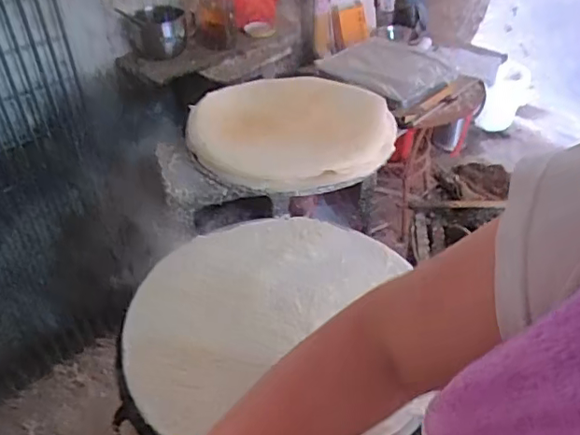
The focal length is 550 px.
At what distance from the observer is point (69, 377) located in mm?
1711

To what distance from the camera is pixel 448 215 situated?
38.76 inches

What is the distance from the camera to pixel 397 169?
2.12 meters

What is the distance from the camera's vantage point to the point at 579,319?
0.640 feet

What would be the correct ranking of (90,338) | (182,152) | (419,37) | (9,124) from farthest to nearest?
(419,37) > (90,338) > (9,124) > (182,152)

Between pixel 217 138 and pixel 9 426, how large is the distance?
1.13 meters

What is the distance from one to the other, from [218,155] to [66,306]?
41.76 inches

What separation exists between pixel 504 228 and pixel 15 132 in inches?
58.88

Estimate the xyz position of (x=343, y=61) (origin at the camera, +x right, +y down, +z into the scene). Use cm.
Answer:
(17.9, -52.7, 186.0)

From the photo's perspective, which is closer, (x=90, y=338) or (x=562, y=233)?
(x=562, y=233)

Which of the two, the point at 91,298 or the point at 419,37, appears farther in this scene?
the point at 419,37

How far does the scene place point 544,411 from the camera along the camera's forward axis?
0.697ft

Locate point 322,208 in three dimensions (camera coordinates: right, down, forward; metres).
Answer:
(0.067, -0.018, 1.124)

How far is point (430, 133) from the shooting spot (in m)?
2.19

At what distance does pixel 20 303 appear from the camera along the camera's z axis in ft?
5.51

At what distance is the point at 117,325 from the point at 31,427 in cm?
42.0

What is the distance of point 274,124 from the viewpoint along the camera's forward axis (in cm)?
115.8

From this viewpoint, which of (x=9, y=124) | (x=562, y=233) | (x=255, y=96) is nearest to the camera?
(x=562, y=233)

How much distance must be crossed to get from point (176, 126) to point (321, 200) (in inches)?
36.46

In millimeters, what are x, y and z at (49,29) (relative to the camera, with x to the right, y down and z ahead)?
(-651, -509, 1493)

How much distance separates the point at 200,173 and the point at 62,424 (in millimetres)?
970

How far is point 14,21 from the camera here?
1410 mm

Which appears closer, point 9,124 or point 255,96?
point 255,96
